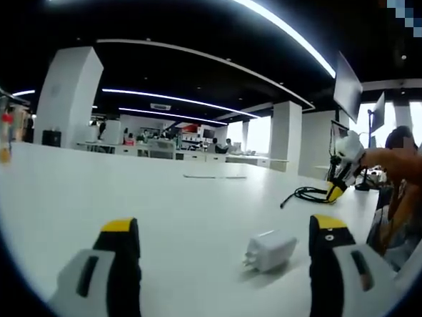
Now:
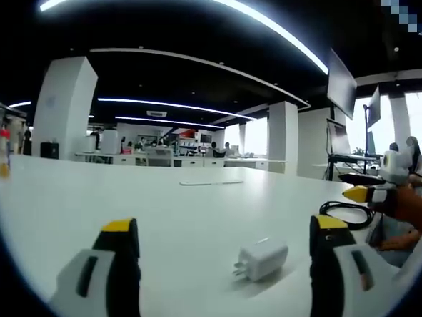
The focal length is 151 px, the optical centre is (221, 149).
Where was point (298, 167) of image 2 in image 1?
[300, 167]
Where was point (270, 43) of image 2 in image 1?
[278, 42]
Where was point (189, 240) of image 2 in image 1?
[194, 231]
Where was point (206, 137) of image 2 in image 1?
[209, 133]
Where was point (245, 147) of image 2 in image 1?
[247, 145]
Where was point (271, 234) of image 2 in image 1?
[276, 228]
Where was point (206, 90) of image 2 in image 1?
[211, 86]
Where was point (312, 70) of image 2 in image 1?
[318, 72]
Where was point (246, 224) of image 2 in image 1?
[251, 218]
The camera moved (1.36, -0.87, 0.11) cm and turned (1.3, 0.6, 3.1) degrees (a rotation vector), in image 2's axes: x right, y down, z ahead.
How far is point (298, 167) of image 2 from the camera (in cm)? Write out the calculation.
Same point in image 1: (300, 167)
Lens distortion: too large to triangulate
Depth: about 502.1 cm
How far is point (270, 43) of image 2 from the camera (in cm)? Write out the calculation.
Same point in image 1: (278, 42)
Lens distortion: too large to triangulate
Depth: about 209.8 cm
